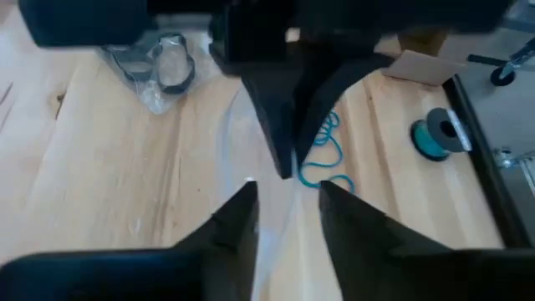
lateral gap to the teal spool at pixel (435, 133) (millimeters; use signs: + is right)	213
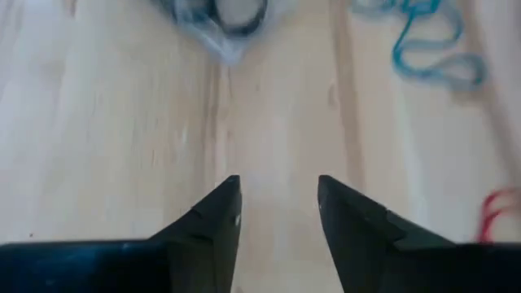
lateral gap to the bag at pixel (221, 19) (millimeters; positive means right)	-44
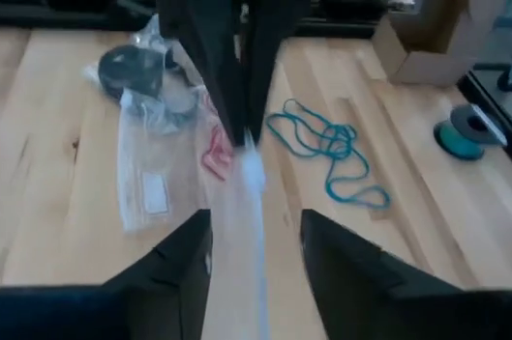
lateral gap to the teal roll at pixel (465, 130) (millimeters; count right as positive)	273
